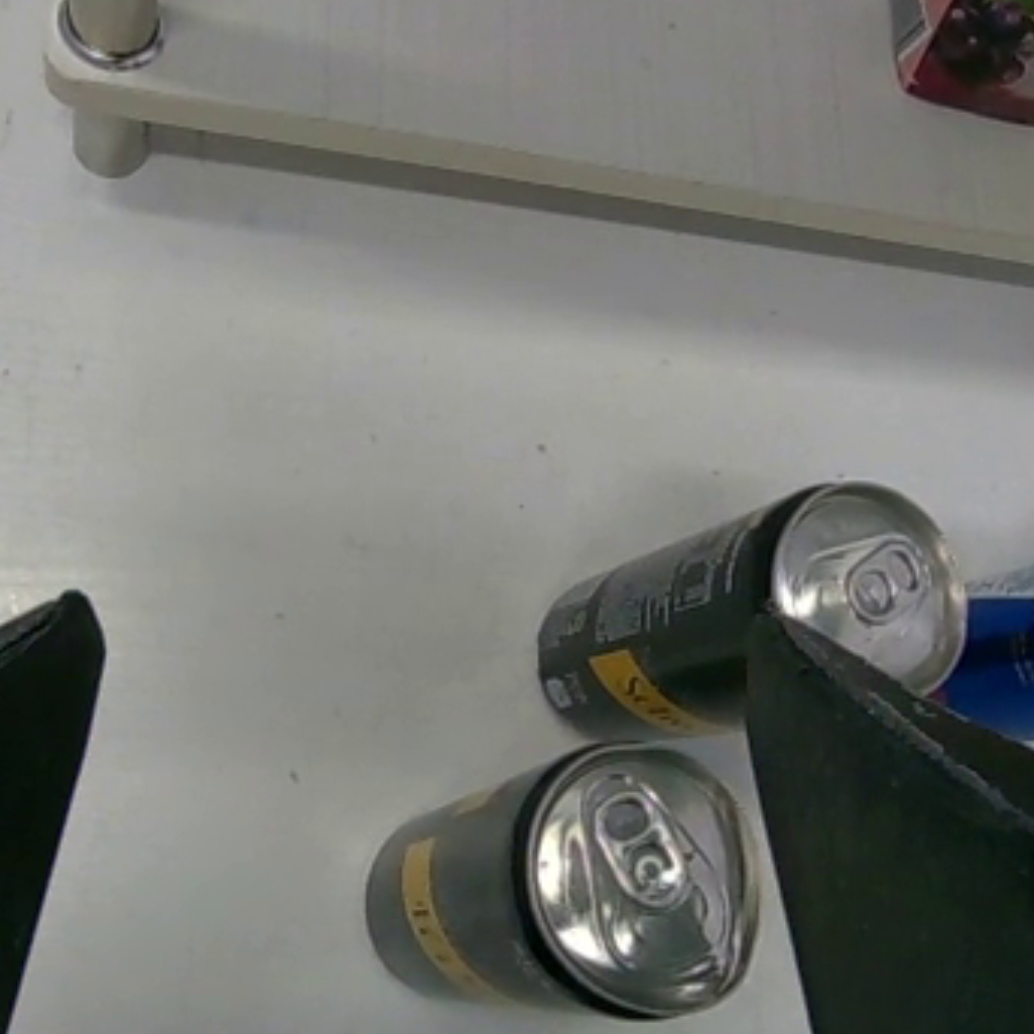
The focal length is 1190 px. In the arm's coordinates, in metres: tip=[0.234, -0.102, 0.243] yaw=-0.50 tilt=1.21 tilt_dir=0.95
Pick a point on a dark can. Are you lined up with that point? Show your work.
Dark can: pixel (578, 887)
Where the gripper would land if lowered vertically: (206, 768)
Gap right in the picture ≈ 0.062 m
Gap up in the picture ≈ -0.031 m
Picture right, in the arm's axes = (cos(yaw), sin(yaw)) = (cos(-0.50), sin(-0.50)) = (0.878, -0.479)
Picture up, in the arm's axes = (-sin(yaw), cos(yaw)) = (0.479, 0.878)
Move = gap right × picture right + gap up × picture up = 0.062 × (0.878, -0.479) + (-0.031) × (0.479, 0.878) = (0.040, -0.057) m
Goal = tip + move = (0.234, -0.102) + (0.040, -0.057) = (0.274, -0.159) m
Length of the move = √(0.040² + (-0.057)²) = 0.070 m
Lined up (within 0.02 m)? 0.070 ≥ 0.02, so no
